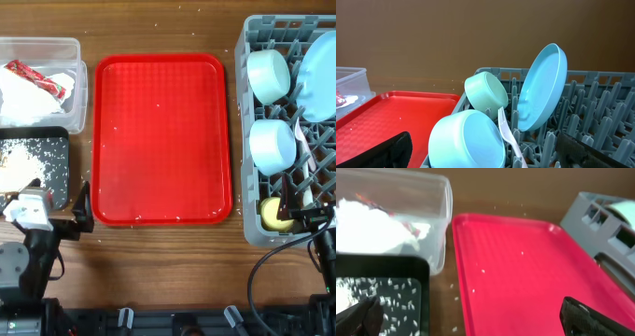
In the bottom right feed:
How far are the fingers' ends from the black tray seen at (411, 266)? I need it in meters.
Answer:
Distance is 0.196 m.
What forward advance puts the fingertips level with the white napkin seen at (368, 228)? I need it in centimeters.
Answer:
About 21.9 cm along the axis.
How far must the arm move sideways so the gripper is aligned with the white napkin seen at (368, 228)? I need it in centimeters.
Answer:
Best guess: 17.5 cm left.
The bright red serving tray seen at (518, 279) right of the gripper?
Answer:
yep
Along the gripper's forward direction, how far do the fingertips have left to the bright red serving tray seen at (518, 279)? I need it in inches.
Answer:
I'd say 7.6 in.
